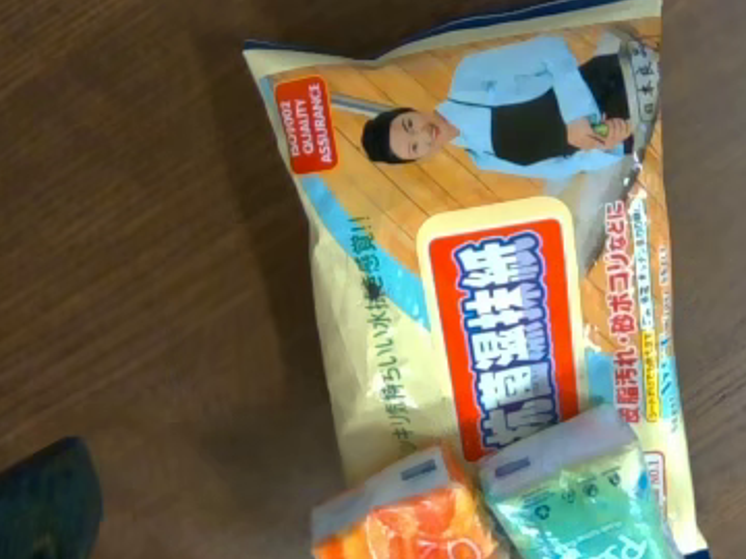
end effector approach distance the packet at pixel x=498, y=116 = 130 mm
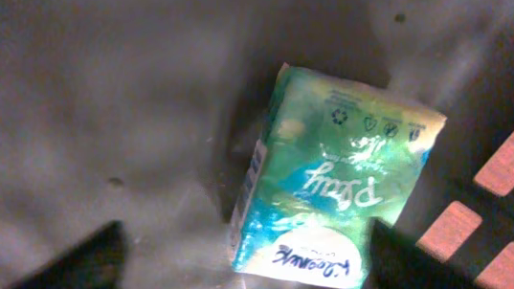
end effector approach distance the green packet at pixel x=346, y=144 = 9 mm
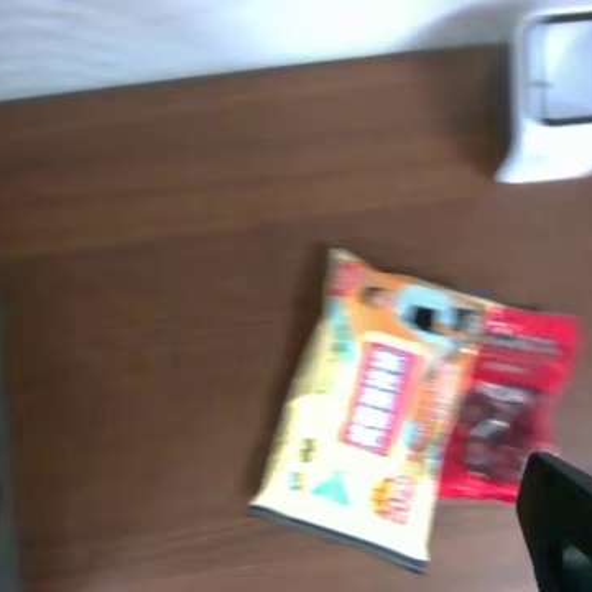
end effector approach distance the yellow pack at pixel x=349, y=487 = 233 mm
